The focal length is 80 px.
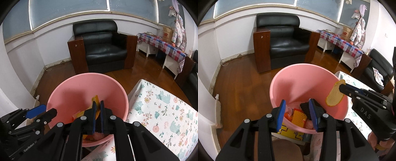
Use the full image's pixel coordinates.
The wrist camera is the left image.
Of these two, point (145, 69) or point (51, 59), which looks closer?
point (145, 69)

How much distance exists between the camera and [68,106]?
10.82 inches

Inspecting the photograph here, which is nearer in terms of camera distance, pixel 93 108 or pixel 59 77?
pixel 93 108

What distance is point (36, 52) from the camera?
106.9 cm

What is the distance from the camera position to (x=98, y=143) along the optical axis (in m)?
0.11

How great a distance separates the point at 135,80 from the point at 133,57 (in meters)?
0.36

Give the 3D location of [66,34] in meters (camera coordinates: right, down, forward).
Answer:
(-0.630, -0.975, 1.150)

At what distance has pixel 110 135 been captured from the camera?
12.2cm

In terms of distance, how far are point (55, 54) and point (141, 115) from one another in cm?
177.1

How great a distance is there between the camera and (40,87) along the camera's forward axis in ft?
3.35

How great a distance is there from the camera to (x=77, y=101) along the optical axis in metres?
0.31

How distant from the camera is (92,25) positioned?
1023 millimetres

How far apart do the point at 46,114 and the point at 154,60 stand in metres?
2.01

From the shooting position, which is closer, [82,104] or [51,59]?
[82,104]

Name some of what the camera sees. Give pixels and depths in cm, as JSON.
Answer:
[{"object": "floral cloth", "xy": [161, 111], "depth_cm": 16.6}, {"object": "peel", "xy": [96, 99], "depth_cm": 12.4}]

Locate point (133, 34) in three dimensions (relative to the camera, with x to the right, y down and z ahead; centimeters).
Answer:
(83.8, -121.2, 142.9)

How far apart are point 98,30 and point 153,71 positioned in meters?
1.22

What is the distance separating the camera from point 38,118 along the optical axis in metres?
0.09
